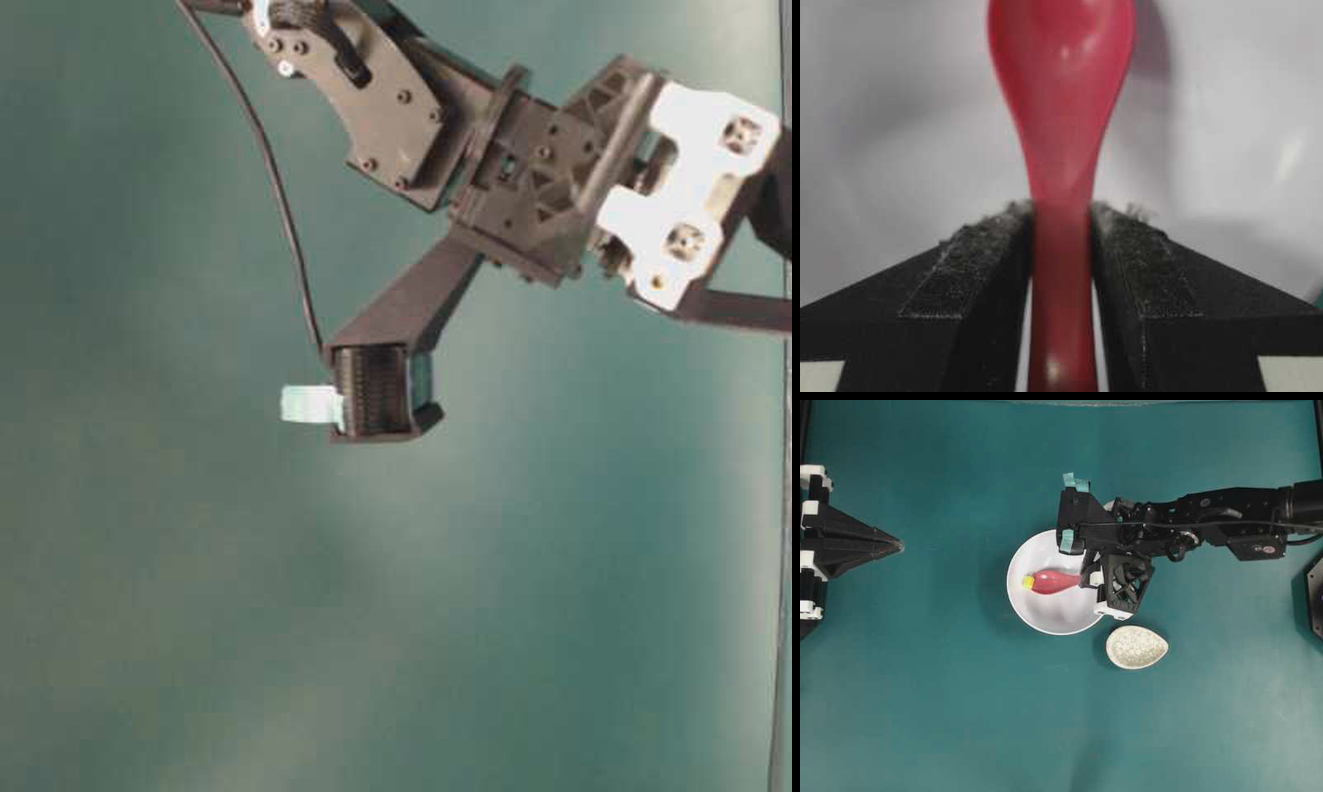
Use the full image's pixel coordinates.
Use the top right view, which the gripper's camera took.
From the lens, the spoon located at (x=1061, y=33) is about 7.0 in away.
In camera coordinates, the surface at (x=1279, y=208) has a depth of 6.8 in.
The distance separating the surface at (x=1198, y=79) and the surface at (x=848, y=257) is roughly 4.2 in.
